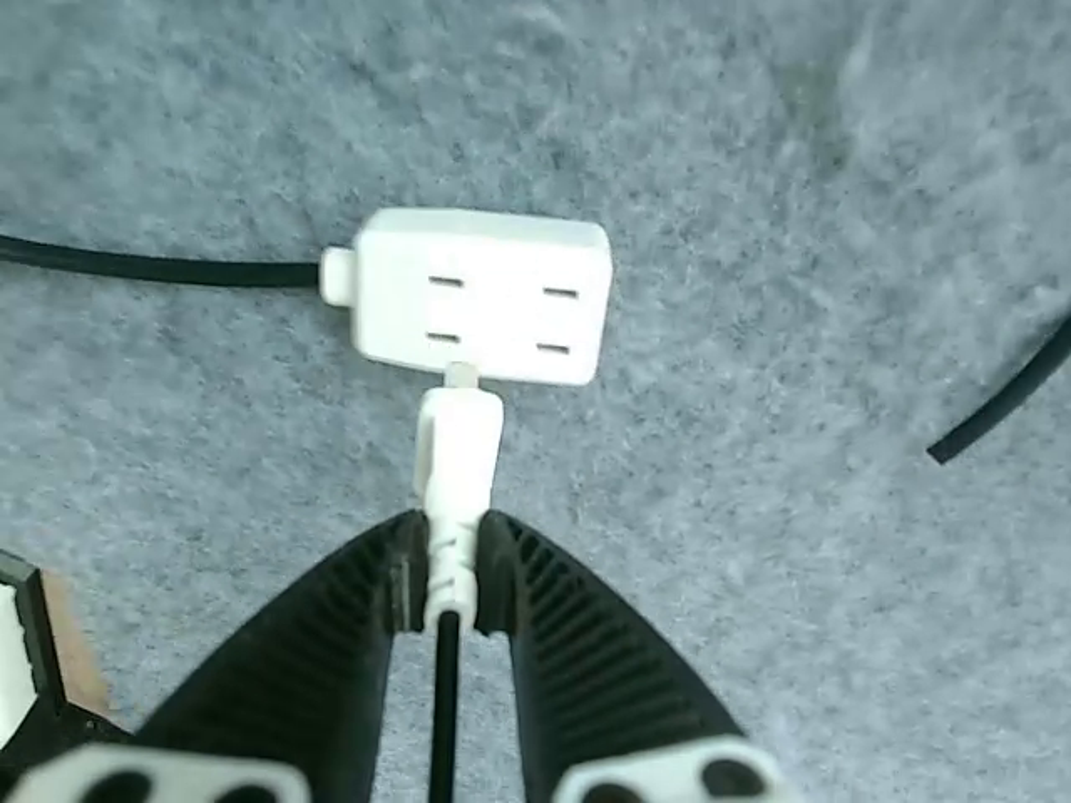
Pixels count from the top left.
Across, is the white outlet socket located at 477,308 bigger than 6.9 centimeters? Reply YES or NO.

NO

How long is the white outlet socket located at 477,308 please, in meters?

0.062 meters

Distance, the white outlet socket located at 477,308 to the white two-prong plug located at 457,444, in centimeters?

4.0 centimeters

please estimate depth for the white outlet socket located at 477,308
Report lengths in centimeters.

16.2 centimeters

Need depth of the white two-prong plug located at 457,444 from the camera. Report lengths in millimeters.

133 millimeters

